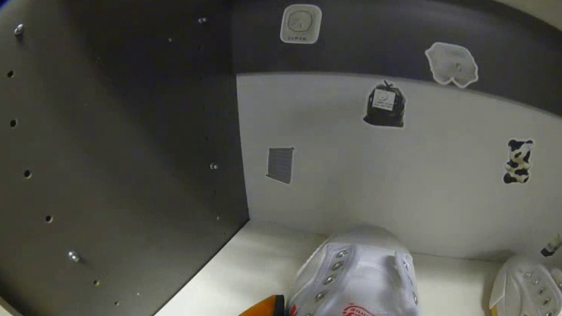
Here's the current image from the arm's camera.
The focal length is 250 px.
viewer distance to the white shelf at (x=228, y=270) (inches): 9
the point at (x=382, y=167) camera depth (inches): 9
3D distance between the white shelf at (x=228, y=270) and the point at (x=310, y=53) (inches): 10
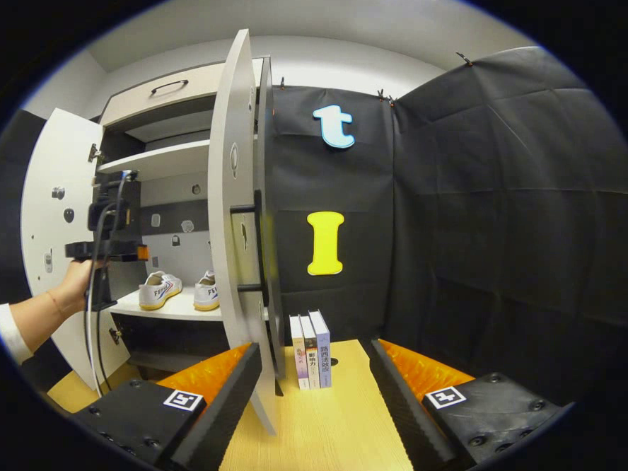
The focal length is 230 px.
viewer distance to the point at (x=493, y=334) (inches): 20
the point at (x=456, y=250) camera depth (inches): 29
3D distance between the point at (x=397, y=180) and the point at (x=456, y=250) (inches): 20
